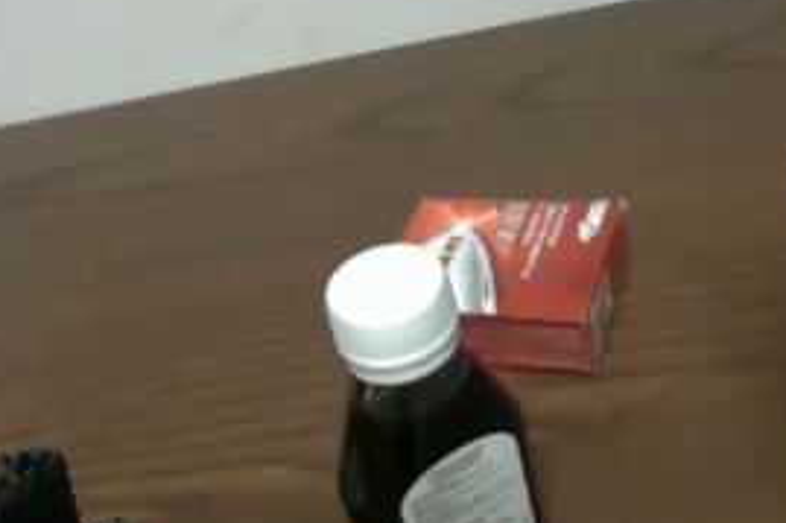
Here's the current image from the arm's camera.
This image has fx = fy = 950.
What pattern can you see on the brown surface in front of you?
The brown surface has a wood-grain pattern.

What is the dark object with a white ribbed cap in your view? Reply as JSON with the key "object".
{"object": "bottle"}

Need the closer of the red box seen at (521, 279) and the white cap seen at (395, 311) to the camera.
The white cap.

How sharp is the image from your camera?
Soft and somewhat blurry

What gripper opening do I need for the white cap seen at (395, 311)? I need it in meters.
~0.029 meters.

